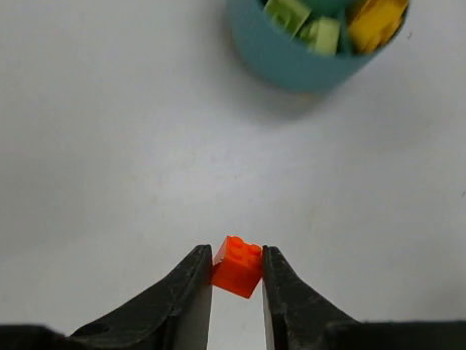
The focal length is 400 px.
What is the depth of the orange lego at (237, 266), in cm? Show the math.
Physical span ≈ 1.9 cm
Endpoints: (228, 291), (247, 244)
Span in pixels = √((247 - 228)² + (291 - 244)²) = 51 px
Depth = focal length · physical span / span in pixels = 400 · 1.9 / 51 = 14.9 cm
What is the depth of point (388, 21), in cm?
31.7
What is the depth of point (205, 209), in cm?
35.9
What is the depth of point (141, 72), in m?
0.36
